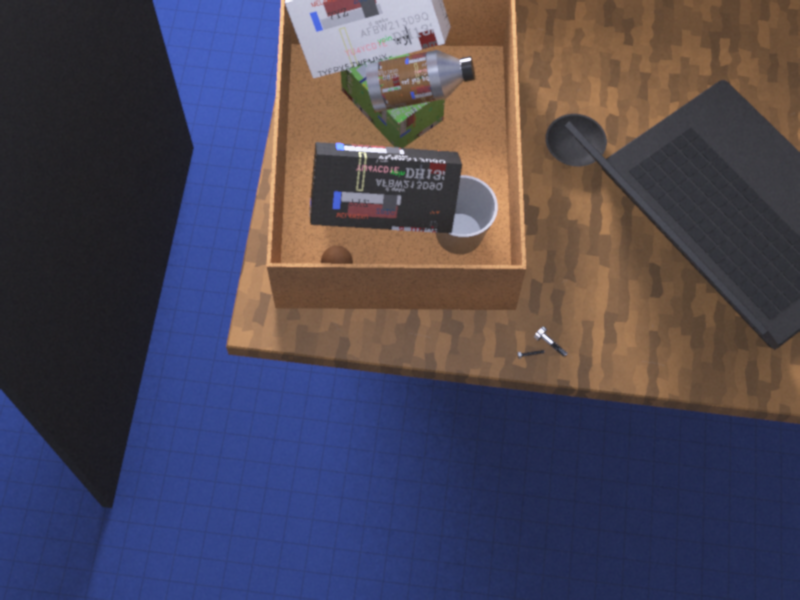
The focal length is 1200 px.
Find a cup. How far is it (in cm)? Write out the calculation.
Location: (470, 216)
Edges: (452, 253), (484, 183)
Span in pixels = √((484 - 452)² + (253 - 183)²) = 77 px
Physical span ≈ 9.6 cm
Distance from the camera = focal length · physical span / span in pixels = 1200 · 9.6 / 77 = 149.6 cm
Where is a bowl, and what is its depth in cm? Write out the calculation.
Location: (567, 143)
Edges: (546, 140), (606, 140)
Span in pixels = 606 - 546 = 60 px
Physical span ≈ 7.9 cm
Distance from the camera = focal length · physical span / span in pixels = 1200 · 7.9 / 60 = 158.0 cm
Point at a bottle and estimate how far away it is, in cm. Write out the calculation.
Location: (416, 79)
Edges: (368, 88), (473, 67)
Span in pixels = √((473 - 368)² + (88 - 67)²) = 107 px
Physical span ≈ 13.1 cm
Distance from the camera = focal length · physical span / span in pixels = 1200 · 13.1 / 107 = 146.9 cm
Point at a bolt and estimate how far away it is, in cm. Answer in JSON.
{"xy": [549, 341], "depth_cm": 147.1}
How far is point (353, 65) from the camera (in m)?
1.508
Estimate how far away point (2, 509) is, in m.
2.332
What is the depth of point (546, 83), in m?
1.639
